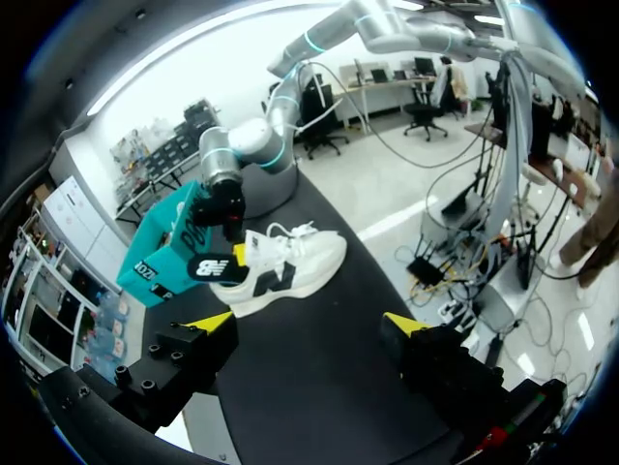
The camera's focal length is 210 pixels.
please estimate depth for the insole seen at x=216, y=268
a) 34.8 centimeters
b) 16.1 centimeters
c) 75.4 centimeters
a) 34.8 centimeters
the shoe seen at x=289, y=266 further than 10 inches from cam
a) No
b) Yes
b) Yes
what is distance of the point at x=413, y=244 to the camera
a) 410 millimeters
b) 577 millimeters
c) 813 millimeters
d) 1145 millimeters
d) 1145 millimeters
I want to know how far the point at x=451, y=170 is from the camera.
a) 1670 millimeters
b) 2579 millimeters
a) 1670 millimeters
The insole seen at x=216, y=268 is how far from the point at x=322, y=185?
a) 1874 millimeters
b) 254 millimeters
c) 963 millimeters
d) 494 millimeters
a) 1874 millimeters
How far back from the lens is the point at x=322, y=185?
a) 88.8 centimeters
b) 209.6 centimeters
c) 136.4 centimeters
b) 209.6 centimeters
